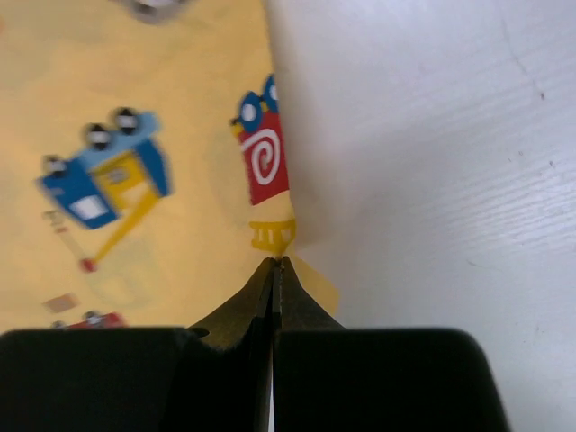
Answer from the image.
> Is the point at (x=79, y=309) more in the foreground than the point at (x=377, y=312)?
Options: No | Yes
No
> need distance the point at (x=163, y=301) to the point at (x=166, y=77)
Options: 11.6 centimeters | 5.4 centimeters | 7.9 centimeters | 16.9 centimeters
16.9 centimeters
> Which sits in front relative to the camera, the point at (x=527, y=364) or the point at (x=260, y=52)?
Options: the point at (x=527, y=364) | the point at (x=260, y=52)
the point at (x=260, y=52)
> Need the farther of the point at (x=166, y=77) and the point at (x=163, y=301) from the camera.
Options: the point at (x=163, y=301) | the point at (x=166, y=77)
the point at (x=163, y=301)
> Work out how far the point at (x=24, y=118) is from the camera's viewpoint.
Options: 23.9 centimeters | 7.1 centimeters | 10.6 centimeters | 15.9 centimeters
23.9 centimeters
